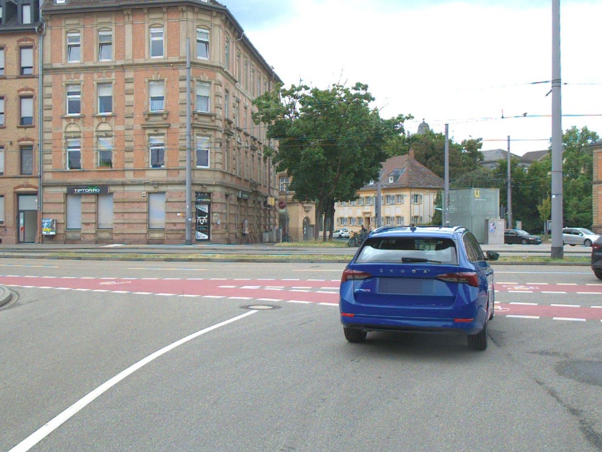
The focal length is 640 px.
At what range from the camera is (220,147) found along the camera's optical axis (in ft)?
145

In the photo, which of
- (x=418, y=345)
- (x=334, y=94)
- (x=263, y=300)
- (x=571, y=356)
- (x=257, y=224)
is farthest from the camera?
(x=257, y=224)

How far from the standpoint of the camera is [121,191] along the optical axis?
142 ft

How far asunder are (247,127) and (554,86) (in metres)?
33.1

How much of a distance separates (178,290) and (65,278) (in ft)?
18.6

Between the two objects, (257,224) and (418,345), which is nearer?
(418,345)

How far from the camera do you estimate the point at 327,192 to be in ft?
162

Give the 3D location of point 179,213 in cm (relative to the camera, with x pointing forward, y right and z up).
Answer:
(4270, -810, 78)

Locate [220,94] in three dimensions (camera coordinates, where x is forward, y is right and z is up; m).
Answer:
(44.17, -5.58, 8.63)

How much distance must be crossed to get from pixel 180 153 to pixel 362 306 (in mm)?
36941

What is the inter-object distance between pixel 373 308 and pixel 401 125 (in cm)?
3795

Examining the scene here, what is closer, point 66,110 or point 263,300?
point 263,300

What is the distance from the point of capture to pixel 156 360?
7.26m

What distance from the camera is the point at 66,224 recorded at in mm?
44138

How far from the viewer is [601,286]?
49.1 feet

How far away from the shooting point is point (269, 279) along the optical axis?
17268 mm

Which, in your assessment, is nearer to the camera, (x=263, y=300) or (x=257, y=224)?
(x=263, y=300)

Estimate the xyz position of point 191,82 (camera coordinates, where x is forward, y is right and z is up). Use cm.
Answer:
(4274, -733, 911)

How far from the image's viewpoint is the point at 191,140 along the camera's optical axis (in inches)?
1682

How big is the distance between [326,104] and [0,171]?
23.5m

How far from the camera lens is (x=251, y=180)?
54.3 m

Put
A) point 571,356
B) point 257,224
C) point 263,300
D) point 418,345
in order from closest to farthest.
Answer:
point 571,356 → point 418,345 → point 263,300 → point 257,224

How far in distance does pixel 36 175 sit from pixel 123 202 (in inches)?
260
